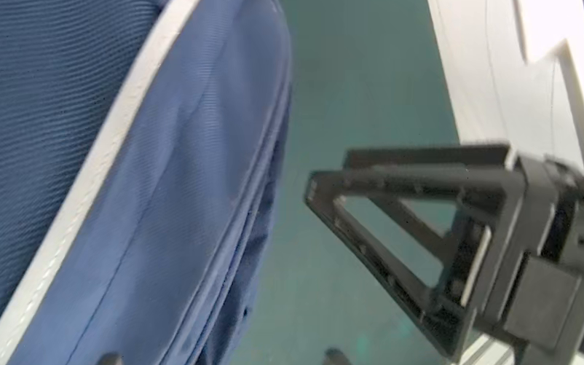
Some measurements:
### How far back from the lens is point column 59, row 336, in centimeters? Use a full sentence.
Relative to the camera, point column 59, row 336 sits at a depth of 19.0 centimeters.

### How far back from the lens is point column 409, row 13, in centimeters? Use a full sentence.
Relative to the camera, point column 409, row 13 sits at a depth of 66.1 centimeters.

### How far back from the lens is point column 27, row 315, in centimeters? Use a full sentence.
Relative to the camera, point column 27, row 315 sits at a depth of 18.0 centimeters.

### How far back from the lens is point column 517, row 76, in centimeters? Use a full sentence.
Relative to the camera, point column 517, row 76 sits at a depth of 72.9 centimeters.

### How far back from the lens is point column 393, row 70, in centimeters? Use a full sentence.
Relative to the camera, point column 393, row 70 sits at a depth of 60.6 centimeters.

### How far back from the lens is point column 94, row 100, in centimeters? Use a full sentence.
Relative to the camera, point column 94, row 100 sits at a depth of 19.8 centimeters.

